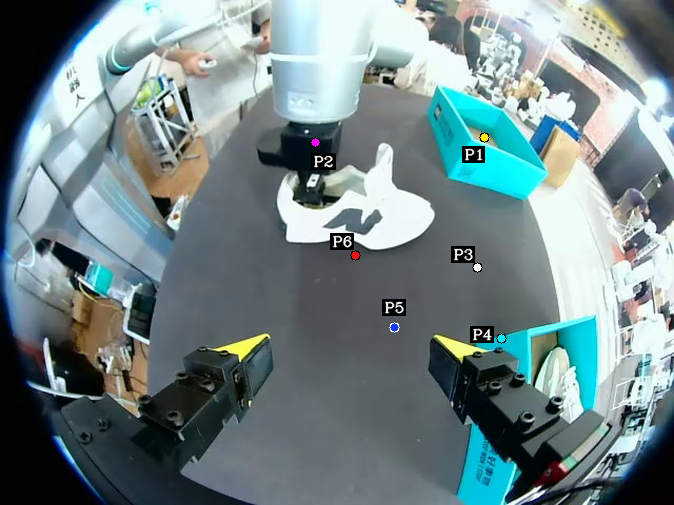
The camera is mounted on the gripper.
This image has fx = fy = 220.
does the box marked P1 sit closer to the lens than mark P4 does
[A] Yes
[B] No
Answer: B
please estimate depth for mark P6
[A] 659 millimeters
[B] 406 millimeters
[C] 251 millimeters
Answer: B
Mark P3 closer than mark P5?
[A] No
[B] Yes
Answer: A
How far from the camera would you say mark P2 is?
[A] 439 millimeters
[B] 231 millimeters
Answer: B
